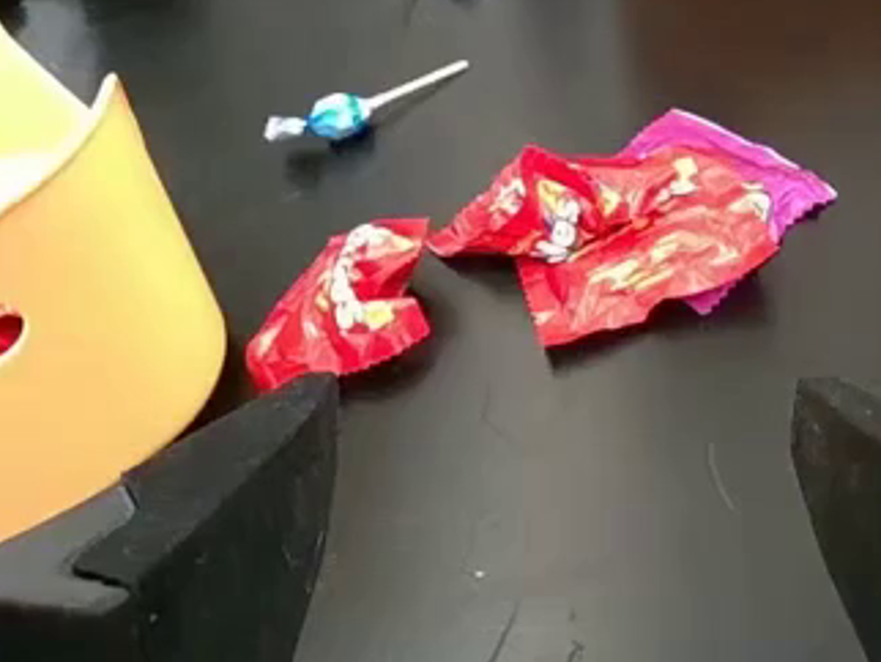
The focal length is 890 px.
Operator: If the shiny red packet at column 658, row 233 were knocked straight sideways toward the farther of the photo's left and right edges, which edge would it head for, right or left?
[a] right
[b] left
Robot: b
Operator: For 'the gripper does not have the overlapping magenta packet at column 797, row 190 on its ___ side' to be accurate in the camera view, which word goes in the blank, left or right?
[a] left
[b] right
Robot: a
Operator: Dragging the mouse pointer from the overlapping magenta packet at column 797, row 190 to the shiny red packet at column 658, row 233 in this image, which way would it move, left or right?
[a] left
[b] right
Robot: a
